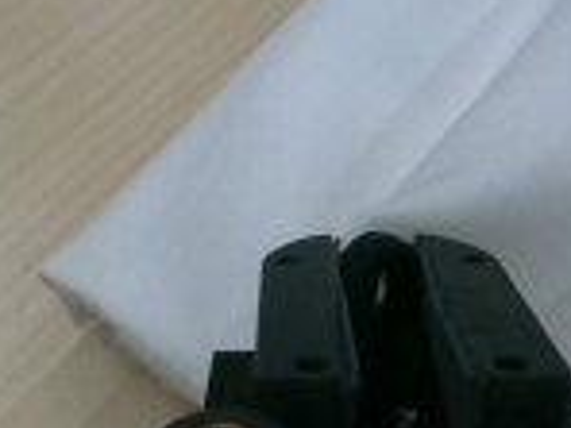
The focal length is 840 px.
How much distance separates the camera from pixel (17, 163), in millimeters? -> Roughly 229 mm.
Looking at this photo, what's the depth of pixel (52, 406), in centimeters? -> Roughly 17.5 cm.
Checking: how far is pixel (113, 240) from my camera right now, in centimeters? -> Roughly 18.5 cm.
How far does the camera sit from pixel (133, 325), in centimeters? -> Roughly 17.1 cm.
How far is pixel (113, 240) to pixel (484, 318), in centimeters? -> Roughly 11.5 cm.
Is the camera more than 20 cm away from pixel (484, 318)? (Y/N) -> N.
